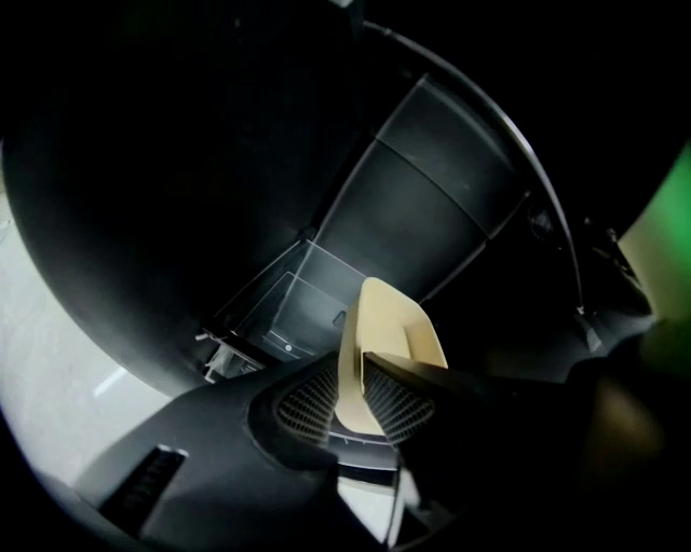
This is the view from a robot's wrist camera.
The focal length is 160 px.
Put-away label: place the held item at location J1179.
[request] distance camera the point at (422,318)
[reply] 7.9 inches
[request] is the point at (376,252) more distant from the lens than the point at (371,289)
Answer yes or no.
[reply] Yes
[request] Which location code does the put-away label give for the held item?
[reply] Location J1179
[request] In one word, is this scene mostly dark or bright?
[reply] Dark
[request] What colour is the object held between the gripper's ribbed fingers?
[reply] The held object is cream or pale yellow.
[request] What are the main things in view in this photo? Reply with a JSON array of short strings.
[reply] ["gripper with two ribbed fingers", "held object", "clear bin or tray", "dark panelled surface", "pale floor or surface at the left"]
[request] depth from camera for the container near (394,335)
[reply] 7.7 inches
